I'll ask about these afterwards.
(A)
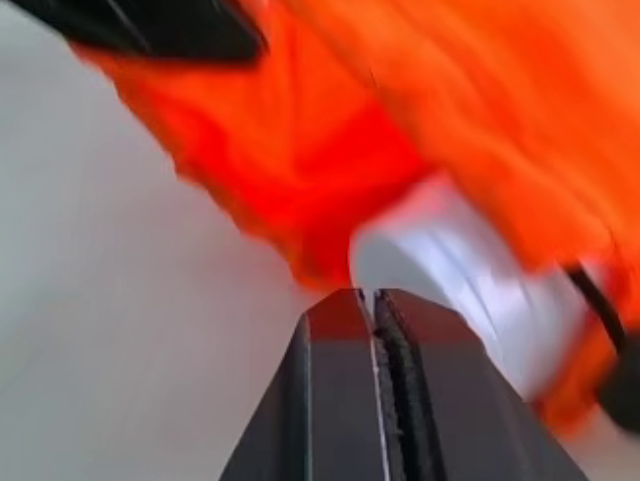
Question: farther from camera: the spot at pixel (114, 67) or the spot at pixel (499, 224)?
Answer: spot at pixel (114, 67)

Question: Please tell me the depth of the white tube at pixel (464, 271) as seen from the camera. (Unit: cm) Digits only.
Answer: 10.8

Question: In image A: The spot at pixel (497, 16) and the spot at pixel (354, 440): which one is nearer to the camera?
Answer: spot at pixel (354, 440)

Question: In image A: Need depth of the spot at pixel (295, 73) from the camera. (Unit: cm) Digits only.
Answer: 13.4

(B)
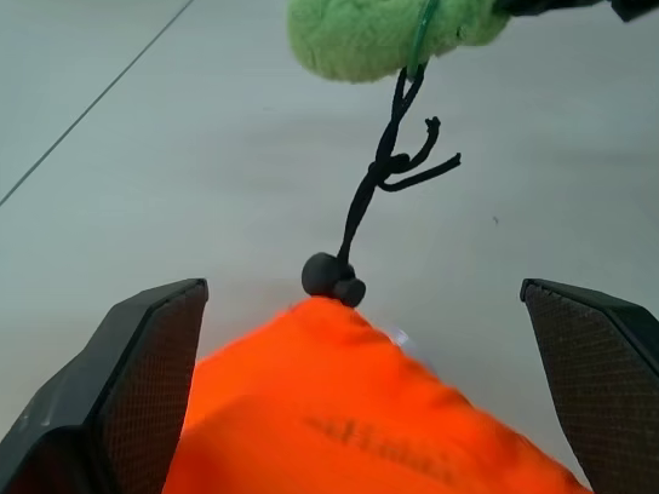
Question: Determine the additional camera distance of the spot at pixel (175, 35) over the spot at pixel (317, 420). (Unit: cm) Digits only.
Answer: 18.3

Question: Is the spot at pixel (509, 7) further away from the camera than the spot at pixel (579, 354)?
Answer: yes

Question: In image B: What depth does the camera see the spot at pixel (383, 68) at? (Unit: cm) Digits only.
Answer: 14.2

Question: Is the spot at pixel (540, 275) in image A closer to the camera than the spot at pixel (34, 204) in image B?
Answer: yes

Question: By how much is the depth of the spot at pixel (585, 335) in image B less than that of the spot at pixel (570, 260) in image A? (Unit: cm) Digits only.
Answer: 3.1

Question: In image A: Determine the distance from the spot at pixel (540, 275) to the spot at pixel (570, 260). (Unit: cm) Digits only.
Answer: 0.5

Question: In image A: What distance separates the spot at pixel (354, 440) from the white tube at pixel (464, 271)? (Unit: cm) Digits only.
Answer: 4.9

